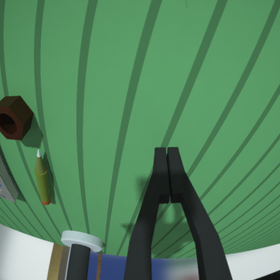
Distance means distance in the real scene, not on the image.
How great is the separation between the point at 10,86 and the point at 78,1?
0.278ft

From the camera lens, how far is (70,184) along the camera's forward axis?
0.620ft

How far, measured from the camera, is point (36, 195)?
21.8 cm

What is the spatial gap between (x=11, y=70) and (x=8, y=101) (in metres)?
0.02

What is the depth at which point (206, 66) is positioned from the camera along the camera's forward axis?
0.10 metres

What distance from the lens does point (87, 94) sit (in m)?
0.12

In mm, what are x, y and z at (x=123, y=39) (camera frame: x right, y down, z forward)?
(-11, -58, 92)

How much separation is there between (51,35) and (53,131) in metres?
0.08

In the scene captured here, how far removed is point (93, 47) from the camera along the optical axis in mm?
95

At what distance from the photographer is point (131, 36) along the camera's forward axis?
0.297 ft

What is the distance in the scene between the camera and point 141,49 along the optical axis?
9.5cm

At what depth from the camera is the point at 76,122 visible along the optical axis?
0.13m

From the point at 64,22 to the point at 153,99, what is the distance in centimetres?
7.8

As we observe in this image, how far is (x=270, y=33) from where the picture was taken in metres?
0.08

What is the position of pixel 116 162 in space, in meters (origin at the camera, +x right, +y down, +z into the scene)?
(-0.021, 0.020, 0.160)

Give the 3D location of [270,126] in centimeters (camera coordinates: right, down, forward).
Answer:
(11.3, -1.2, 12.4)

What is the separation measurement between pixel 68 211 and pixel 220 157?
0.22 meters
